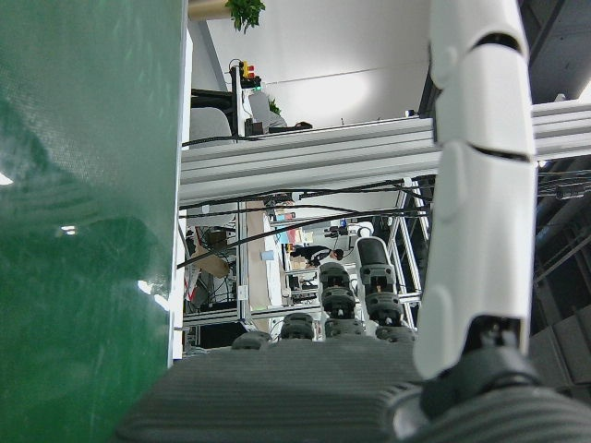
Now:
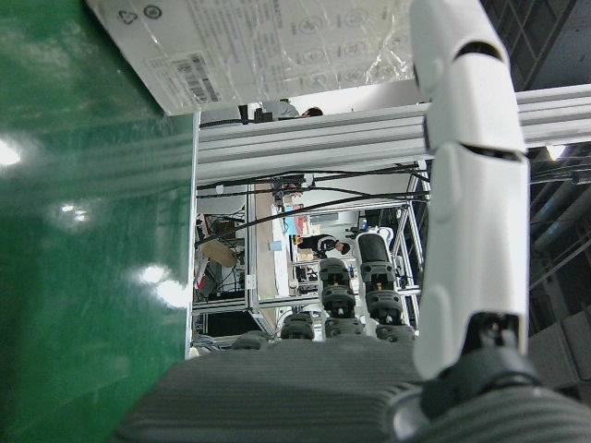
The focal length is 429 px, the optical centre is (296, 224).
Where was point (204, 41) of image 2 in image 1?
moved
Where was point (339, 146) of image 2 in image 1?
[327, 164]
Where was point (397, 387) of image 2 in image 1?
on the gripper
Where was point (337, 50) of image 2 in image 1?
moved
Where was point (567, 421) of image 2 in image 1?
on the gripper
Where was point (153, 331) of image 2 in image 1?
[134, 372]
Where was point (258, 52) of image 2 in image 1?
moved
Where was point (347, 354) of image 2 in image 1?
on the gripper
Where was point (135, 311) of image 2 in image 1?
[114, 355]
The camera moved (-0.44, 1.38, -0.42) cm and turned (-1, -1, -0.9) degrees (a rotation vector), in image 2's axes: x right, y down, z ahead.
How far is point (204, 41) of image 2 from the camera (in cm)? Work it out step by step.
In image 1: it moved, so can't triangulate
Estimated depth ≈ 20.0 cm
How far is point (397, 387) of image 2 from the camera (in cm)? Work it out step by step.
In image 1: it moves with the camera, so can't triangulate
Estimated depth ≈ 8.1 cm
